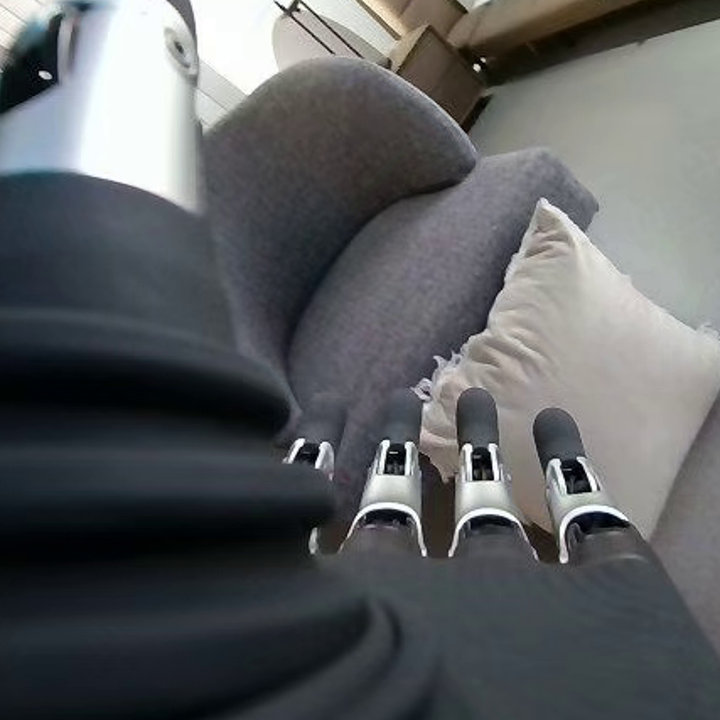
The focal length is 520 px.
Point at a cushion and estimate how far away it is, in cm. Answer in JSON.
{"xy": [572, 341], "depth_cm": 68.8}
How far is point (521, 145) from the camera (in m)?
1.851
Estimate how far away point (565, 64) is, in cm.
191.8
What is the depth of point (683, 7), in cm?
148.2
